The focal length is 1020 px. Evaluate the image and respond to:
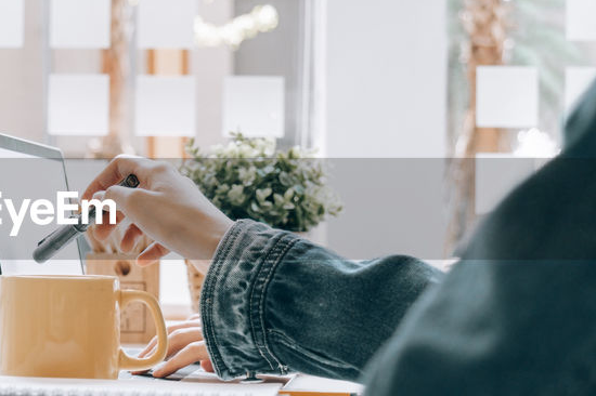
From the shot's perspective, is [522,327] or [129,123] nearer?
[522,327]

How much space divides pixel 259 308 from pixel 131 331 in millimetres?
583

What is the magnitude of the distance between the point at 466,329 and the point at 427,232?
5.32 feet

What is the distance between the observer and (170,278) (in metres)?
2.06

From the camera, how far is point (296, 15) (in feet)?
6.82

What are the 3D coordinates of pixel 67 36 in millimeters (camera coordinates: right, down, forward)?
(-460, -326, 2002)

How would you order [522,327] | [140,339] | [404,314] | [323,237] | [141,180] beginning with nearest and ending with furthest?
[522,327] < [404,314] < [141,180] < [140,339] < [323,237]

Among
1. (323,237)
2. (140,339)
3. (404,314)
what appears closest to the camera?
(404,314)

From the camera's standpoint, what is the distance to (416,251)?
2.01 m

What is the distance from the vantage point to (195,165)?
1465 mm

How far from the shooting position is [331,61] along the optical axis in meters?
1.98

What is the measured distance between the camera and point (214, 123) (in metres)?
2.04

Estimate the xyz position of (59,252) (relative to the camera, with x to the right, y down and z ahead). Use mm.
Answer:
(-306, 70, 1280)

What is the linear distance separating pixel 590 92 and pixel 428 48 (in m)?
1.59

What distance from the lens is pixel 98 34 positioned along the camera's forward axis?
2.01m

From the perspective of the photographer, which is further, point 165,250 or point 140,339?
point 140,339

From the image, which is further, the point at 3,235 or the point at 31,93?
the point at 31,93

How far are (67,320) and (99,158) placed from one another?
1.05 metres

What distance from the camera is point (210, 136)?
204 centimetres

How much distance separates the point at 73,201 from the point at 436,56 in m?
0.89

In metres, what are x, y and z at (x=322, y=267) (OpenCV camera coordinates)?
(0.02, 0.06, 0.88)

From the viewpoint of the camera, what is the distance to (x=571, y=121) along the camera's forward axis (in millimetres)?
440

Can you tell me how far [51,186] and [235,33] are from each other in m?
0.75
